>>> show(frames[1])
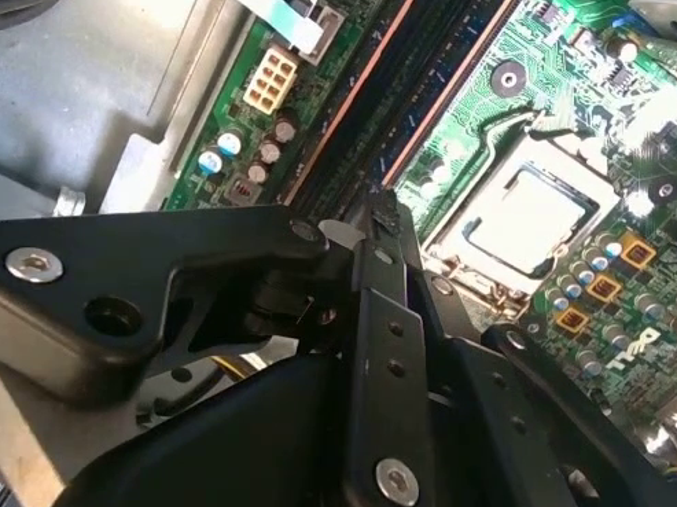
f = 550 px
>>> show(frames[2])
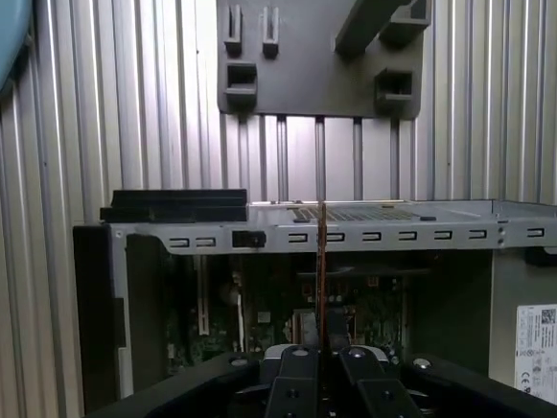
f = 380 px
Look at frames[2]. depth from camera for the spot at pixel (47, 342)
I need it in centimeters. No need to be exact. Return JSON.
{"estimate_cm": 39}
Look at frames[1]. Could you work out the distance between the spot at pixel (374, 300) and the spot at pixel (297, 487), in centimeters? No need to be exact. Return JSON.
{"estimate_cm": 4}
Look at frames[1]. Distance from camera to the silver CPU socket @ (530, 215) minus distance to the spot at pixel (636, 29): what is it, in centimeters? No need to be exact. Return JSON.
{"estimate_cm": 4}
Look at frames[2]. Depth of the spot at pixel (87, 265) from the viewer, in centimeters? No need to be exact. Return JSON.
{"estimate_cm": 22}
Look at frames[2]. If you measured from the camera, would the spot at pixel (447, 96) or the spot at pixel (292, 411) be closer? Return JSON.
{"estimate": "spot at pixel (292, 411)"}
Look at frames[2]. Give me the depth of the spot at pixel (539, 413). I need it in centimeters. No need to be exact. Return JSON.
{"estimate_cm": 8}
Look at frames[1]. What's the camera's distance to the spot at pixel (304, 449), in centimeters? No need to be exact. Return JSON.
{"estimate_cm": 7}
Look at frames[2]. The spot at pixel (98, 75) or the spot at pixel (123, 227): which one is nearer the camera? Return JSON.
{"estimate": "spot at pixel (123, 227)"}
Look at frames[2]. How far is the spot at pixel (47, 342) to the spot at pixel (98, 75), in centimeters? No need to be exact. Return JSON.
{"estimate_cm": 28}
